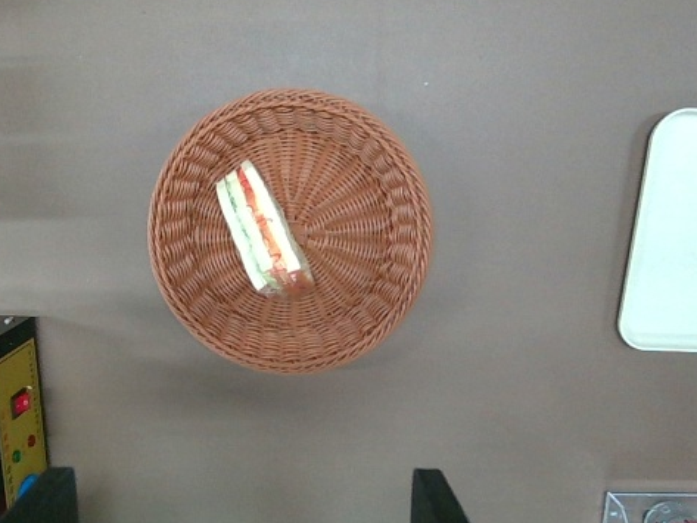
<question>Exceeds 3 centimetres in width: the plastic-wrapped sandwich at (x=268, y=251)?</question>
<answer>Yes.</answer>
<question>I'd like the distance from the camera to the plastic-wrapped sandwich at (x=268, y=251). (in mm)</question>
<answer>528 millimetres.</answer>
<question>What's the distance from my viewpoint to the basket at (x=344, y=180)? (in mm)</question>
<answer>610 millimetres.</answer>
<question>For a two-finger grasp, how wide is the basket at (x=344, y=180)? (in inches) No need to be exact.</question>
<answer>11 inches.</answer>
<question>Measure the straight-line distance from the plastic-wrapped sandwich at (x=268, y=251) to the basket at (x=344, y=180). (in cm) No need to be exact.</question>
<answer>14 centimetres.</answer>
